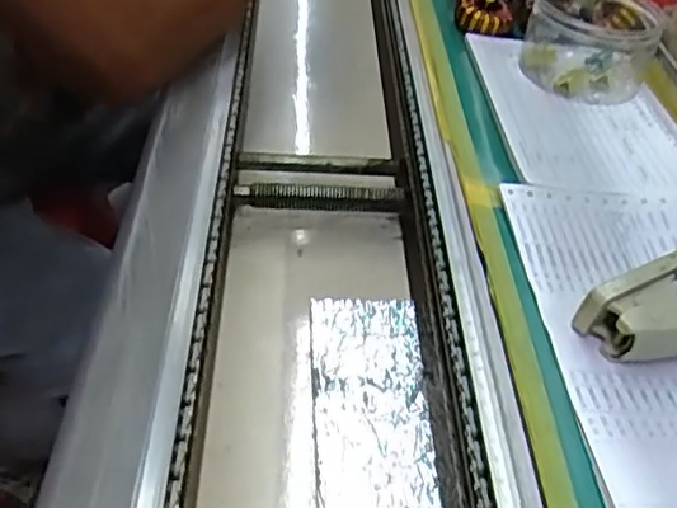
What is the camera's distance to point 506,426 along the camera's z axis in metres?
0.335

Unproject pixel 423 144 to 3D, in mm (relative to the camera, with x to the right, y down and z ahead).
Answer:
(58, -75, 508)

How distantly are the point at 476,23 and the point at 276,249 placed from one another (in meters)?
0.246

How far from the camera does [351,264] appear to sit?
1.833 feet

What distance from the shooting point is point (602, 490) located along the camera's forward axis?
0.305 meters

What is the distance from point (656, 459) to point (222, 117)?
1.076 ft

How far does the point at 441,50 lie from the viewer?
57.5 centimetres

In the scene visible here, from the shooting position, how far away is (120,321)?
36.3 cm

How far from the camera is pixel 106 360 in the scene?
0.346 m

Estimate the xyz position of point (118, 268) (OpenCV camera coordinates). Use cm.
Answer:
(-11.2, 0.7, 39.1)

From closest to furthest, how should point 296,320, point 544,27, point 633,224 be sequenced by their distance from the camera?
point 633,224, point 296,320, point 544,27

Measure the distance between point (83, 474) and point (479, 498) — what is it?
0.165 meters

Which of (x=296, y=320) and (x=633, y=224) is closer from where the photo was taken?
(x=633, y=224)

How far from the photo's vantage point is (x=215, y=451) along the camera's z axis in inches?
18.01

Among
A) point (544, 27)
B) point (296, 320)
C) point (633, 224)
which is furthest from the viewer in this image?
point (544, 27)

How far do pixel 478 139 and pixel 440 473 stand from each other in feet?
0.720

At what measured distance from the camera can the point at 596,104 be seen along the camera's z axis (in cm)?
54.6

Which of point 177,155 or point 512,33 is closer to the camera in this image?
point 177,155

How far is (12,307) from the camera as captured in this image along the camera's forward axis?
0.633 meters

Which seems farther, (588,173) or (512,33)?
(512,33)

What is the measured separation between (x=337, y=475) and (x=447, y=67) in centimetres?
30.4

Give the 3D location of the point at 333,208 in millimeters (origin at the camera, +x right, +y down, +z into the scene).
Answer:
(-4, -35, 587)

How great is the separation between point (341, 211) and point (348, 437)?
0.200 metres
